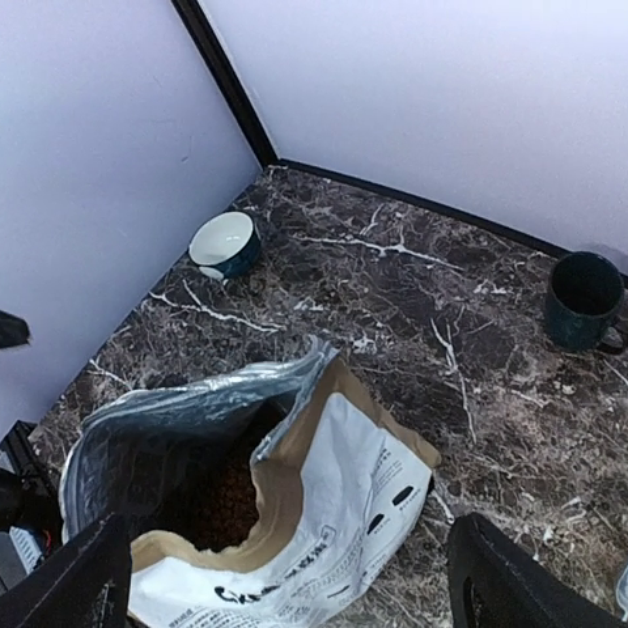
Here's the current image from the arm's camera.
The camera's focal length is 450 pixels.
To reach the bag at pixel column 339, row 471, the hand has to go right.
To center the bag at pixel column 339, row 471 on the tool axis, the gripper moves 3 cm right and 9 cm down.
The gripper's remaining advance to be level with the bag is 12 cm.
